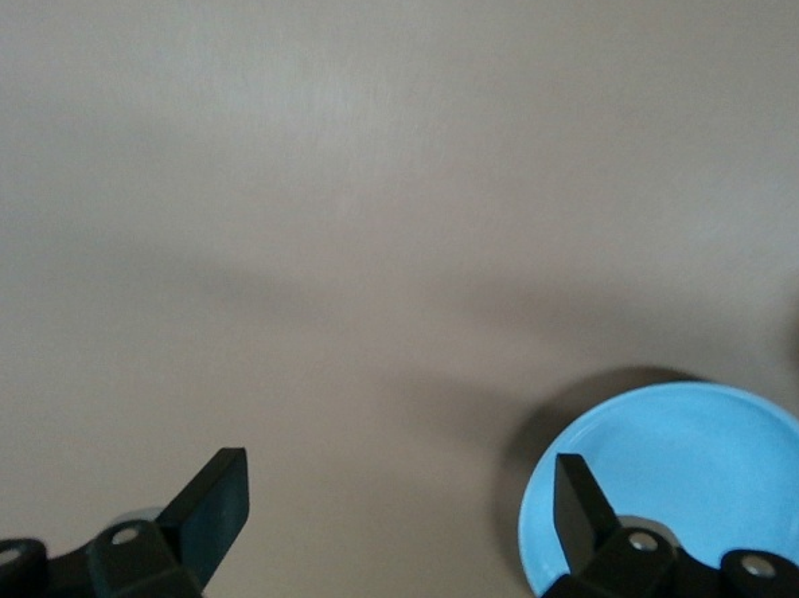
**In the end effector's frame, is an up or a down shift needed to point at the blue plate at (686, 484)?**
Down

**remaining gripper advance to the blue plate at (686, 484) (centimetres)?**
Roughly 17.1 centimetres

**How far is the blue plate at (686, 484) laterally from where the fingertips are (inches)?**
Right: 7.0 inches

